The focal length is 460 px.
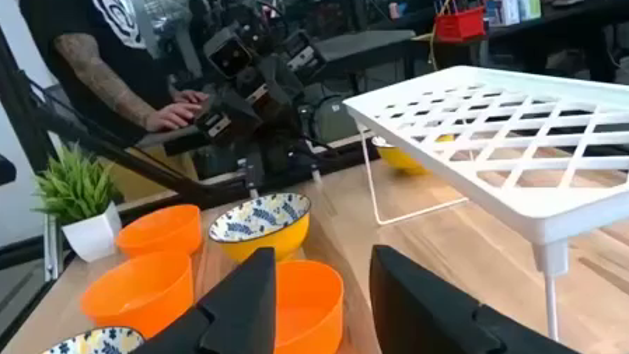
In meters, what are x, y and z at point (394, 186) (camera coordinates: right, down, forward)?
(0.111, 0.014, 0.647)

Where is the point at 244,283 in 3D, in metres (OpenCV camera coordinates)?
(-0.013, 0.020, 0.083)

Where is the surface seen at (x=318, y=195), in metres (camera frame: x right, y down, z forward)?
(0.005, 0.028, 0.693)

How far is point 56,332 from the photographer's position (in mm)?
504

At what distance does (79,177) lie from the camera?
646mm

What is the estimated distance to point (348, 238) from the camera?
21.23 inches

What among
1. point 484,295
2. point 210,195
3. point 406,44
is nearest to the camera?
point 484,295

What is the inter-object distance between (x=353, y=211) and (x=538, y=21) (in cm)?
177.4

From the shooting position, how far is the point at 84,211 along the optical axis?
65.3cm

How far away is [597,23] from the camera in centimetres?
208.2

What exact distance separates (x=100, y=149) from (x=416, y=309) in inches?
29.46

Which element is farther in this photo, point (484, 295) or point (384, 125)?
point (484, 295)

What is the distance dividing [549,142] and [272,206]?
37.3cm

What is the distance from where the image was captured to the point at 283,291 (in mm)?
423

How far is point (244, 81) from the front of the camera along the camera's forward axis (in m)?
0.580

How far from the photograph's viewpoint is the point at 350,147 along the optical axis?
2.785ft

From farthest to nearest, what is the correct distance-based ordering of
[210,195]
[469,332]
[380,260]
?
[210,195] → [380,260] → [469,332]

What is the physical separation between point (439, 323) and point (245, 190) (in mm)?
715

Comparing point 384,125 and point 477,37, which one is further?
point 477,37

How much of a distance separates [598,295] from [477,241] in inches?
5.03

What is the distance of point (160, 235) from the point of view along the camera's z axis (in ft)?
2.060

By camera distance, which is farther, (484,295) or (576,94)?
(484,295)

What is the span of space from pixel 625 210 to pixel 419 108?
24.8 centimetres
